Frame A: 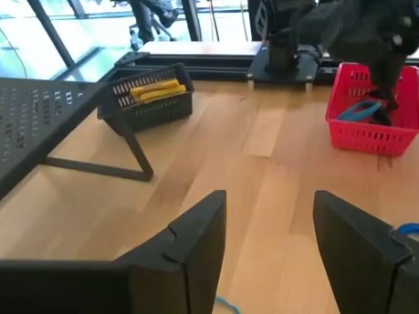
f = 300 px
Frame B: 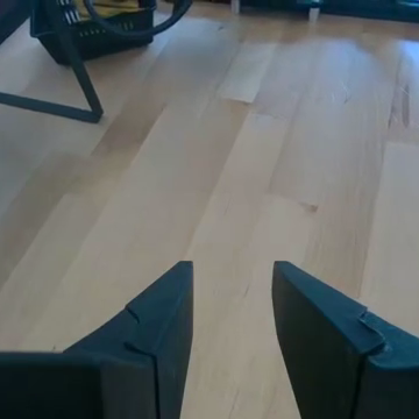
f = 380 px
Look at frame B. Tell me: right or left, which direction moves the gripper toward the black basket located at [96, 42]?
left

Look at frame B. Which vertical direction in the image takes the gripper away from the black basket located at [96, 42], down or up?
down

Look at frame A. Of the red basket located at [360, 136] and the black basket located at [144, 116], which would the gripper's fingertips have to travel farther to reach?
black basket

